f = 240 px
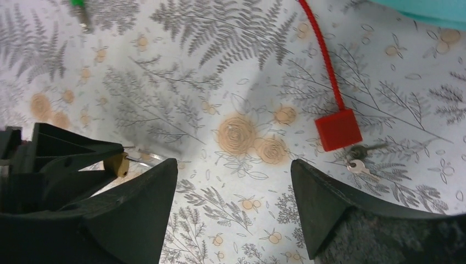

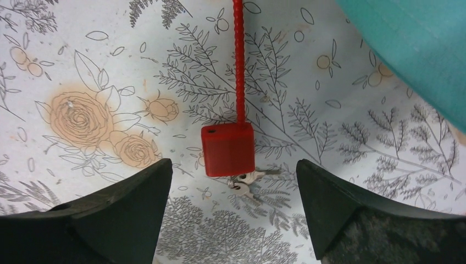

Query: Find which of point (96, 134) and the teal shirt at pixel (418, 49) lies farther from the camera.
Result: Point (96, 134)
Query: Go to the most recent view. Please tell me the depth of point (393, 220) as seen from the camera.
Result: 58 millimetres
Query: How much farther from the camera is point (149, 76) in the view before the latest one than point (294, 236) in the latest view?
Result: 64 millimetres
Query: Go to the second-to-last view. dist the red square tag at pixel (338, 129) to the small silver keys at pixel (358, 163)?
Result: 43 millimetres
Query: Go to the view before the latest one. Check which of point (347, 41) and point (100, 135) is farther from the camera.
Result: Point (100, 135)
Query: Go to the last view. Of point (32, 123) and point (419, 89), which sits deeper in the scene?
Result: Point (32, 123)
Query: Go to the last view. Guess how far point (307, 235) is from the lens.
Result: 212 millimetres
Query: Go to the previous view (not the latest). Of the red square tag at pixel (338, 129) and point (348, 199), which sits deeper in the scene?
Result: The red square tag at pixel (338, 129)
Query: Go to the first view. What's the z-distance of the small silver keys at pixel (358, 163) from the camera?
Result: 222 millimetres
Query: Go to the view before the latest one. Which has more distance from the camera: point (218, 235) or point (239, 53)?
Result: Point (218, 235)
